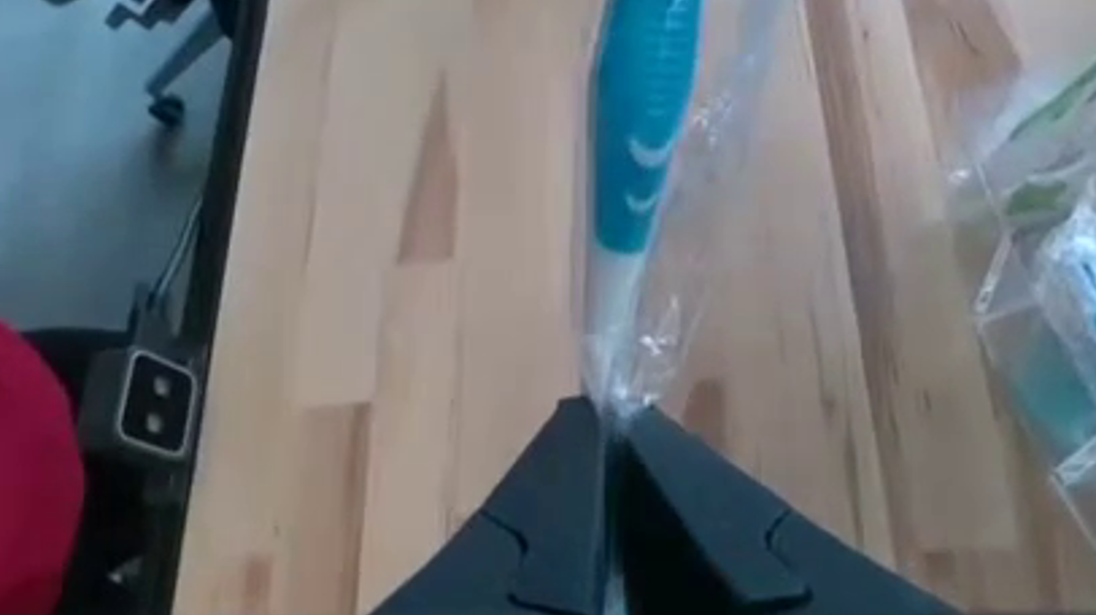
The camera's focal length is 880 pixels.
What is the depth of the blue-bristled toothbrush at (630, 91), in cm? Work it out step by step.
True size: about 1.0 cm
Opposite edges: (595, 86), (688, 101)
Size in the image = sqrt((688 - 595)^2 + (101 - 86)^2) = 94 px
Distance from the camera = focal length * true size / size in the image = 880 * 1.0 / 94 = 9.4 cm
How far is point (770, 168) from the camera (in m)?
0.397
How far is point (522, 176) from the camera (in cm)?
43.4
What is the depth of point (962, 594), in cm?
30.0
